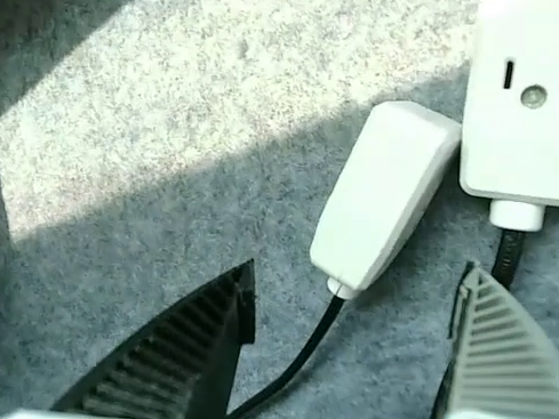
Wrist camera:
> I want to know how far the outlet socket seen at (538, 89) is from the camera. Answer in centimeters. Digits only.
12.0
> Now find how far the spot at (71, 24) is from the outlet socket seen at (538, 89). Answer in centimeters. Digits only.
17.1
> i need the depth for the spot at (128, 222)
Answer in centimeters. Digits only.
20.5
